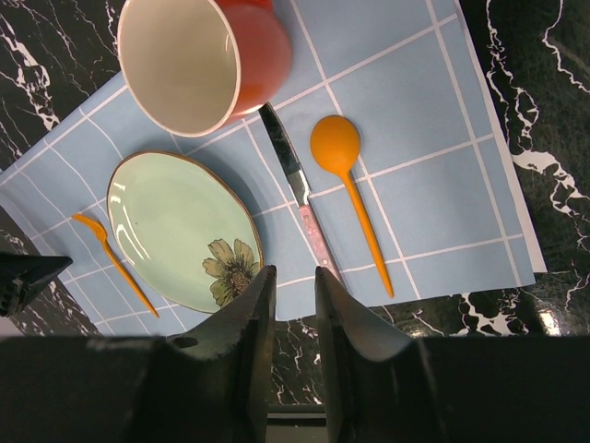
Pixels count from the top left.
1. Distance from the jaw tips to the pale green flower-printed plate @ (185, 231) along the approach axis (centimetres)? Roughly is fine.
17
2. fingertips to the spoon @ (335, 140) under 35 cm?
Yes.
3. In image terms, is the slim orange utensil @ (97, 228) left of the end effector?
Yes.
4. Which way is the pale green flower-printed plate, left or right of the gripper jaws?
left
